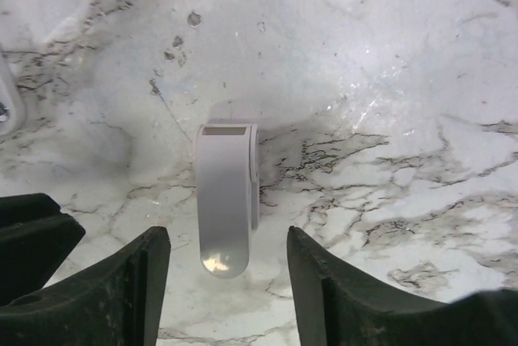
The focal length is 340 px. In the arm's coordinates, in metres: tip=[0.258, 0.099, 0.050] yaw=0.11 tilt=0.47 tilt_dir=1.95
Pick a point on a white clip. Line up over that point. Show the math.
White clip: at (226, 141)
Spot straight below the gripper: (227, 233)
Error right in the image ≈ 0.000 m
Error up in the image ≈ 0.039 m
Image right, in the arm's axes = (cos(yaw), sin(yaw)) = (cos(0.11), sin(0.11)) = (0.994, 0.110)
Image up, in the arm's axes = (-sin(yaw), cos(yaw)) = (-0.110, 0.994)
Move = error right · image right + error up · image up = 0.000 · (0.994, 0.110) + 0.039 · (-0.110, 0.994) = (-0.004, 0.039) m
New position = tip + move = (0.258, 0.099) + (-0.004, 0.039) = (0.254, 0.138) m
Distance to move = √((-0.004)² + 0.039²) = 0.039 m
Lined up already (within 0.02 m)? 0.039 ≥ 0.02, so no
